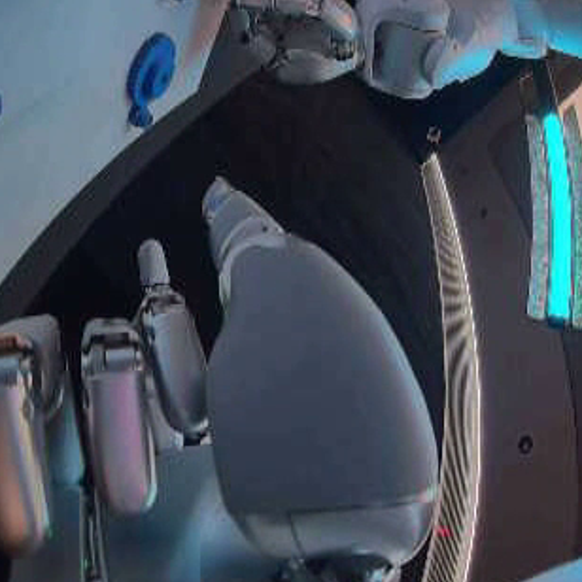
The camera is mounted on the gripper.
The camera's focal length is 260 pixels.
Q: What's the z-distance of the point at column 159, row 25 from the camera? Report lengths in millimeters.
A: Looks like 154 mm.
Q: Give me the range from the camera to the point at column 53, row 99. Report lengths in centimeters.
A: It's 9.3 cm away.
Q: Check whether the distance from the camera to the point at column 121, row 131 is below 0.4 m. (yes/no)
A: yes
